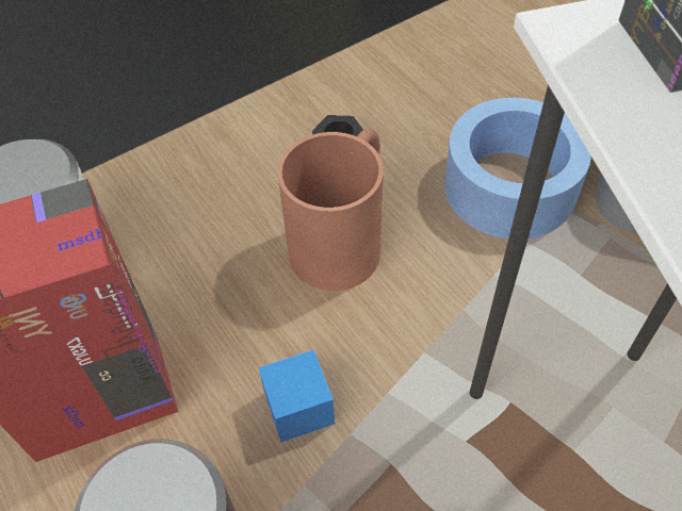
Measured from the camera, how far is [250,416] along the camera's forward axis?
20.14 inches

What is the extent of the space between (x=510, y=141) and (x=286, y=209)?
22.0 centimetres

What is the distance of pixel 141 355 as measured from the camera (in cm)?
44.5

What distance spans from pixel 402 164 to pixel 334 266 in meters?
0.140

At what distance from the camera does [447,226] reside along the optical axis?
1.973 ft

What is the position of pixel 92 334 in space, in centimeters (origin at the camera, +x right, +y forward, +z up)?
(-13.4, 41.3, -4.3)

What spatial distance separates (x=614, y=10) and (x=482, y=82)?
41.6 centimetres

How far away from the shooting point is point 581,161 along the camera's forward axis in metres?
0.573

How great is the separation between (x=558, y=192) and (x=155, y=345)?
0.303 metres

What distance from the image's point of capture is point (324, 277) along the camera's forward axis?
0.555m

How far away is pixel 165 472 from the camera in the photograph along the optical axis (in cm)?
37.7

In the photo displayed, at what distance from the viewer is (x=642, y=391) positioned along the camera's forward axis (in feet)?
1.692

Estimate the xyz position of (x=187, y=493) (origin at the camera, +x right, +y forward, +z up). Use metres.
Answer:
(-0.075, 0.371, -0.115)

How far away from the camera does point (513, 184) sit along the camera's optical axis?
22.10 inches

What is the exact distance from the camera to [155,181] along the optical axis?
636mm

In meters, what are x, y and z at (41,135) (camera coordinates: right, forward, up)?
(-0.780, 1.987, 0.312)
